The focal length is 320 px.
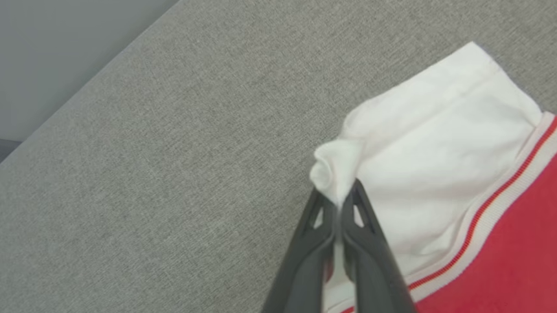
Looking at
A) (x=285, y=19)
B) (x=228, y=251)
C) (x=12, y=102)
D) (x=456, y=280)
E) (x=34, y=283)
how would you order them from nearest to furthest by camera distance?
(x=456, y=280), (x=228, y=251), (x=285, y=19), (x=34, y=283), (x=12, y=102)

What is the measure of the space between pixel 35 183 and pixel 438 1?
306 millimetres

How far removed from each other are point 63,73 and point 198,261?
0.446 metres

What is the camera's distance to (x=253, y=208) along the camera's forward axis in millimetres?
190

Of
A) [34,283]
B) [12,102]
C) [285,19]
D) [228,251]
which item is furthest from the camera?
[12,102]

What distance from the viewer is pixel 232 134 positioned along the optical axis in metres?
0.204

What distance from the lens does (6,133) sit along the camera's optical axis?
0.563m

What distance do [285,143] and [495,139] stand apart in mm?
112

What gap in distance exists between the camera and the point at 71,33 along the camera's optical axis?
1.481 ft

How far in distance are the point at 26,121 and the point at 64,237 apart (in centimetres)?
43.1

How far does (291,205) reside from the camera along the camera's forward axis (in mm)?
183

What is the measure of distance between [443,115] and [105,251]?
218 millimetres

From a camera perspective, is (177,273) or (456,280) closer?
(456,280)

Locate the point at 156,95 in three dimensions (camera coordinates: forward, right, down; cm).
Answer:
(23.2, -8.2, -4.2)

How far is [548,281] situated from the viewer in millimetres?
136

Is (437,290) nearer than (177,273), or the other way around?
(437,290)

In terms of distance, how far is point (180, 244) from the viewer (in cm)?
20.1

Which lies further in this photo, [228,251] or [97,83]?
[97,83]

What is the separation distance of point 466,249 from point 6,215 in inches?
12.48

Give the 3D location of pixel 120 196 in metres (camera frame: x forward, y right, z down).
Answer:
(0.222, -0.101, 0.027)

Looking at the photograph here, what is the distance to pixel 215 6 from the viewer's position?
236 mm

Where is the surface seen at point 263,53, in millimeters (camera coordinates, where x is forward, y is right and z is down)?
(210, -9, -67)

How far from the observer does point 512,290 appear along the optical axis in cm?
14.0
